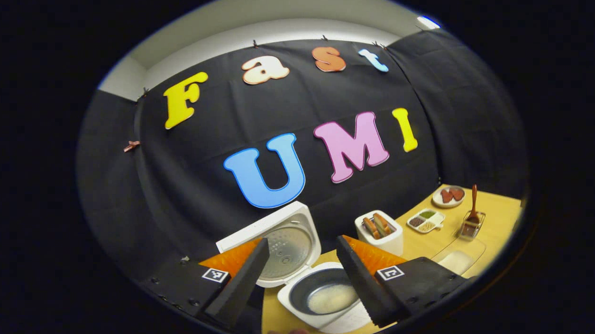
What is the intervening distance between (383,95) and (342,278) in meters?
1.012

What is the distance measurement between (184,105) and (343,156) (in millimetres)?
848

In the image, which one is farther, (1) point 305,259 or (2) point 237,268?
(1) point 305,259

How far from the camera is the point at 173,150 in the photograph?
547 millimetres

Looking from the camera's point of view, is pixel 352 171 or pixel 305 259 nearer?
pixel 305 259

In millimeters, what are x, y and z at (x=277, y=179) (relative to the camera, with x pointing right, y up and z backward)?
(-87, -59, -642)

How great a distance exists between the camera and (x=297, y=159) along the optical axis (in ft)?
2.136

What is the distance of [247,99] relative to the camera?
619 millimetres

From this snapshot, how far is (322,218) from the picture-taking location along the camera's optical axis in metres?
0.671

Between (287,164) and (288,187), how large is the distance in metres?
0.111

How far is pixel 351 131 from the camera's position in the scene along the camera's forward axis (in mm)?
678

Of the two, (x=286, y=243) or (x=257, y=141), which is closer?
(x=286, y=243)

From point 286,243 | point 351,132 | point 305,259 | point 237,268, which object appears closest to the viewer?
point 237,268

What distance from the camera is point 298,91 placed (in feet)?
2.137

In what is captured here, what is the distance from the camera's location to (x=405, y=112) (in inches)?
28.09

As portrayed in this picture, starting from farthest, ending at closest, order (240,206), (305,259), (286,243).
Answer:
(240,206)
(305,259)
(286,243)

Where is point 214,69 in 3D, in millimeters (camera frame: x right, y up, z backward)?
(-464, 620, -582)

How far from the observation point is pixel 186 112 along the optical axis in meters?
0.552

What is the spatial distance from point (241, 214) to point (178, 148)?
1.538 ft

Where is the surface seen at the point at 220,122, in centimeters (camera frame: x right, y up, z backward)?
(-34.8, 23.1, -59.5)

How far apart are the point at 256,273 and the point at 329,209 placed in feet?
2.042

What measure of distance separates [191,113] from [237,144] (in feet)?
1.039

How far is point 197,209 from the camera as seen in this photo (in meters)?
0.557
